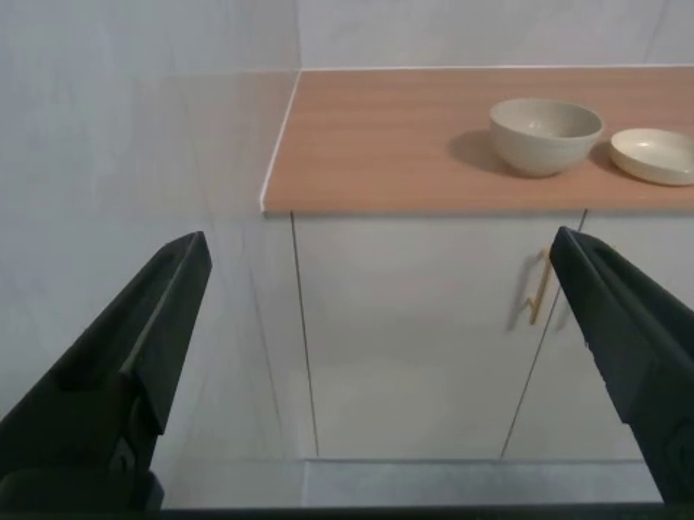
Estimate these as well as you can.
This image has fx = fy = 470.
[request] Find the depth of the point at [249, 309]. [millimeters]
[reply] Approximately 490 millimeters
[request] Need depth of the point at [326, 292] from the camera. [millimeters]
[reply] Approximately 669 millimeters
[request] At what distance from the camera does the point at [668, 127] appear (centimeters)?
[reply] Approximately 78.9 centimeters
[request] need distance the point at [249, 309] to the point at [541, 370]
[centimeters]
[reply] Approximately 55.4 centimeters
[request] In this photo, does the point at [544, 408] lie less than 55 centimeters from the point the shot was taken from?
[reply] No
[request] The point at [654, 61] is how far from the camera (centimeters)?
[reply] Approximately 100.5 centimeters
